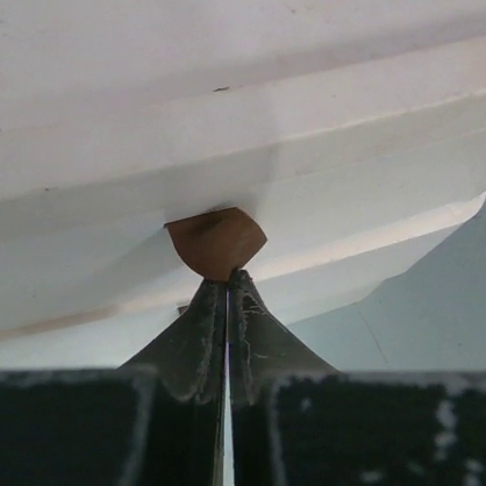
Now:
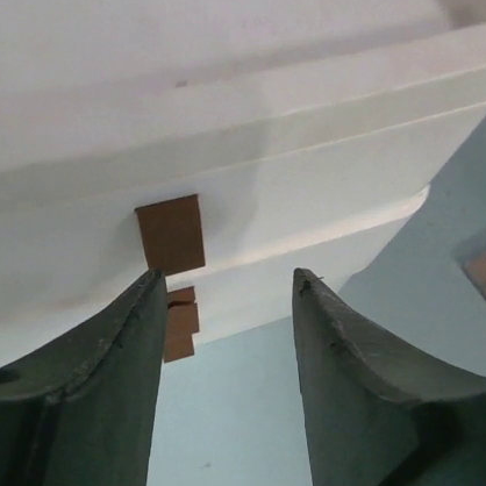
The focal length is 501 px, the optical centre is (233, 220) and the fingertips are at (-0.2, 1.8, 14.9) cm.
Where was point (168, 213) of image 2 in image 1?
[201, 231]
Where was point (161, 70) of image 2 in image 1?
[195, 68]
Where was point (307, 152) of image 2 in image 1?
[364, 163]
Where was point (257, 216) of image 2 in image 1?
[298, 226]
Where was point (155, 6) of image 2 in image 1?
out of view
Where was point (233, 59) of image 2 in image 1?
[281, 55]
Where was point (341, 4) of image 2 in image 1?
out of view
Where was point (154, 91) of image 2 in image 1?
[187, 96]
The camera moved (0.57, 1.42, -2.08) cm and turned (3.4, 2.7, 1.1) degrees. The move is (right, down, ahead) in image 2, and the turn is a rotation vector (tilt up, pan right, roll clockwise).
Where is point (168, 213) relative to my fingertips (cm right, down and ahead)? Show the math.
In image 1: (201, 231)
Lens distortion: small
Without the rotation = (201, 231) rotated by (-3.4, -2.7, -1.1) degrees = (178, 262)
Parallax in y = 262 - 213 = 49 px
Pixels from centre = 262 - 220 = 42 px
Depth = (focal length * move down - pixels from centre * move ahead) / parallax = (501 * 1.42 - 42 * (-2.08)) / 49 = (711.42 - (-87.36)) / 49 = 798.78 / 49 = 16.3 cm
Right of the camera = (x - centre x) * depth / focal length = (168 - 233) * 16.3 / 501 = -2.1 cm
Down from the camera = (y - centre y) * depth / focal length = (213 - 220) * 16.3 / 501 = -0.2 cm
Offset = (right, down, depth) - fingertips = (-2.1, -0.2, 16.3) - (-0.2, 1.8, 14.9) = (-1.9, -2.0, 1.4) cm
Between the fingers? no
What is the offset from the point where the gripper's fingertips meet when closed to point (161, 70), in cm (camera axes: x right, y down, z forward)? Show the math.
In image 1: (195, 68)
Lens distortion: small
Without the rotation = (195, 68) rotated by (-3.4, -2.7, -1.1) degrees = (169, 100)
Parallax in y = 100 - 70 = 30 px
Pixels from centre = 100 - 220 = -120 px
Depth = (focal length * move down - pixels from centre * move ahead) / parallax = (501 * 1.42 - (-120) * (-2.08)) / 30 = (711.42 - 249.6) / 30 = 461.82 / 30 = 15.4 cm
Right of the camera = (x - centre x) * depth / focal length = (161 - 233) * 15.4 / 501 = -2.2 cm
Down from the camera = (y - centre y) * depth / focal length = (70 - 220) * 15.4 / 501 = -4.6 cm
Offset = (right, down, depth) - fingertips = (-2.2, -4.6, 15.4) - (-0.2, 1.8, 14.9) = (-2.0, -6.4, 0.5) cm
Between the fingers? no
